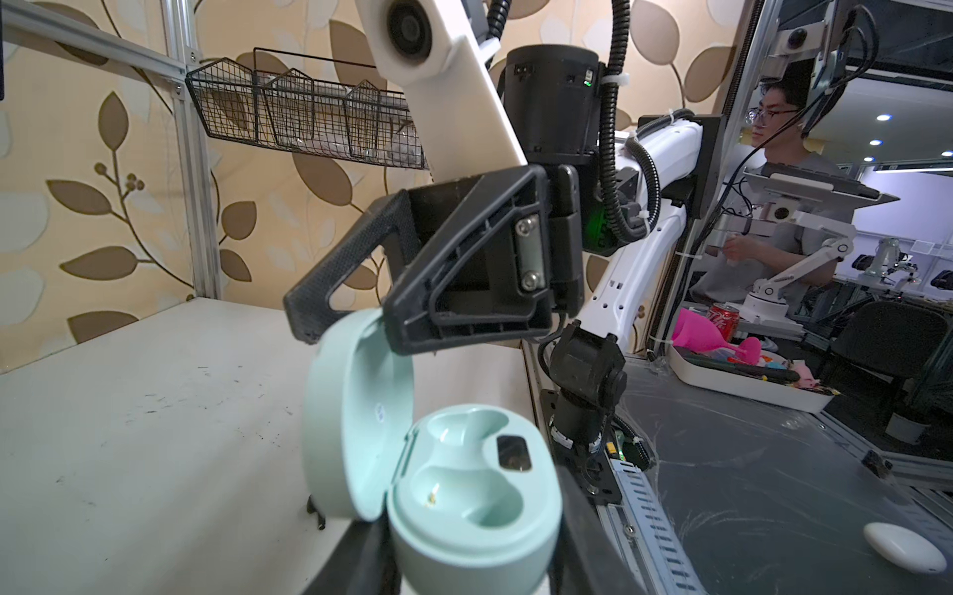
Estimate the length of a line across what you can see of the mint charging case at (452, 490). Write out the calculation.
Actual size ≈ 6.0 cm
Edge pixels: (307, 382), (548, 562)
Apparent size = sqrt((548 - 307)^2 + (562 - 382)^2) = 301 px
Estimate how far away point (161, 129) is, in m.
0.619
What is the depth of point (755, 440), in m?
0.524
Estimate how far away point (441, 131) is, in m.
0.151
